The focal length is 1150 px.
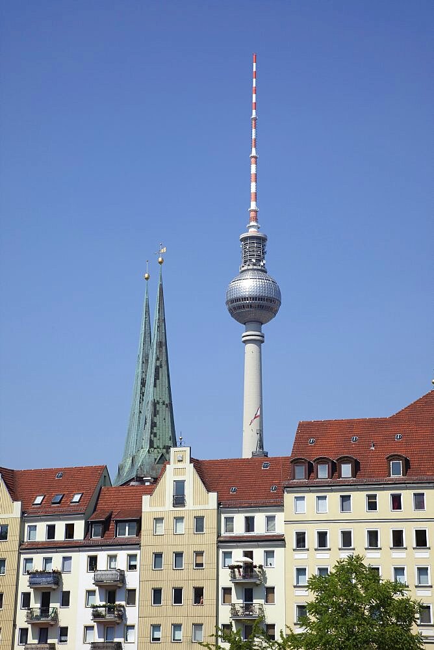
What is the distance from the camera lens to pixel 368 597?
3078 inches

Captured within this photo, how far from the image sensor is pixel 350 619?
77938 mm

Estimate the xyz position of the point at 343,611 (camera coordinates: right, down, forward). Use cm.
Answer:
(866, 1961, 7900)

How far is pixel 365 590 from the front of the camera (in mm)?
79625

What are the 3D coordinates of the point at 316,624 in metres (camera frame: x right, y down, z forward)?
(6.77, 20.45, 78.81)

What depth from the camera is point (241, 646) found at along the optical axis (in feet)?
259

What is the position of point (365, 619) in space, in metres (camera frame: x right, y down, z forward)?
(10.06, 19.97, 78.12)

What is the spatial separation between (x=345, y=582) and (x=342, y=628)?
11.1 feet

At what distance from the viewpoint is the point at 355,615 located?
78562 millimetres

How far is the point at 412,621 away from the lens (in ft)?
260

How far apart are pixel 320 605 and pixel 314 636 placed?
2.57 meters

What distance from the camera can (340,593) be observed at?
78938mm

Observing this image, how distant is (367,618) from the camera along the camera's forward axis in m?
78.2

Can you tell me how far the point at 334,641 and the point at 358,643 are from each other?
5.22 feet

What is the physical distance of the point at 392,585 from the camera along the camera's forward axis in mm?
79375
